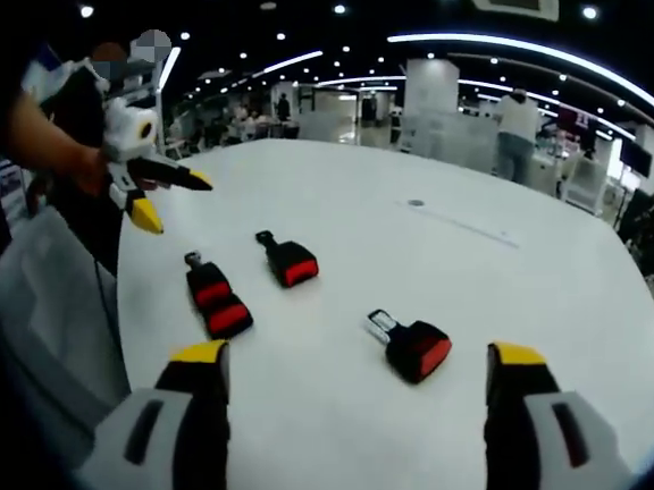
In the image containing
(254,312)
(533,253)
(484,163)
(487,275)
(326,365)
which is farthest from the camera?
(484,163)

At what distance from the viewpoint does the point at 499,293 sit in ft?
0.857

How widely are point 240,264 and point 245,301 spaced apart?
7.9 cm

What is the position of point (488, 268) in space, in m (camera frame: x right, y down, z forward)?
(0.249, 0.037, 0.310)

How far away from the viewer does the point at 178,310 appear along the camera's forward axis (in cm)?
25.5

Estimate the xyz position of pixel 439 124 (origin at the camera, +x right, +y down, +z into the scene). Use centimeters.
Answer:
(64.6, -70.9, 115.8)

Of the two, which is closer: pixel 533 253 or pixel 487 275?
pixel 487 275

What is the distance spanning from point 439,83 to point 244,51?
459.2cm

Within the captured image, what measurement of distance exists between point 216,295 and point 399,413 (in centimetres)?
22.3

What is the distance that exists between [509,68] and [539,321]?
5.768 m

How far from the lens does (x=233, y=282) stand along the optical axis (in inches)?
11.89

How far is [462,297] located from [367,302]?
0.406ft

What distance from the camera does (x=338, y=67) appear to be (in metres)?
5.136

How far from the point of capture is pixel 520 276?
0.285m

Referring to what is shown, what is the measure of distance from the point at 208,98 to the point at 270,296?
6450mm

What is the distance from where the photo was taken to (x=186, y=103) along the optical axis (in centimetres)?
443.3

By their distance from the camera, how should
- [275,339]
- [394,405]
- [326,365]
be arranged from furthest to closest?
[275,339]
[326,365]
[394,405]

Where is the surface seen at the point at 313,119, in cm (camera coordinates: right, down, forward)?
(-12.0, -100.3, 173.9)

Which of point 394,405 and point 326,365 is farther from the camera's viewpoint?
point 326,365

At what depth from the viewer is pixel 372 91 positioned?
5.012m

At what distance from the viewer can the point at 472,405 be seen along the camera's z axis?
0.145 meters

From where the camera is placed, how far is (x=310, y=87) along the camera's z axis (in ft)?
16.631
